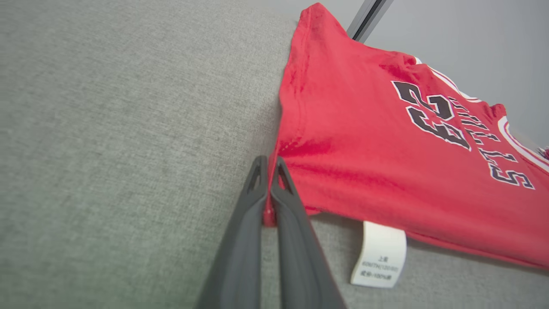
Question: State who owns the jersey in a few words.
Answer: Can't tell from the photo

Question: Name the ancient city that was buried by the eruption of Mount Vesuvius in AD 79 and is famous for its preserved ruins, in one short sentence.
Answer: The city was Pompeii.

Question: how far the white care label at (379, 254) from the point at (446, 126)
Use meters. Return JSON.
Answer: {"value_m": 0.207}

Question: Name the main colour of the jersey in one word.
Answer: Red

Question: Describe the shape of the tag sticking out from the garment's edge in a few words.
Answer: Roughly rectangular

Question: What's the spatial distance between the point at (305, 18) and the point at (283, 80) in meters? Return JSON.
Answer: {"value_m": 0.181}

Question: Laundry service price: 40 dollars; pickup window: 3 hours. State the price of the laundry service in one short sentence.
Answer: The laundry service costs 40 dollars.

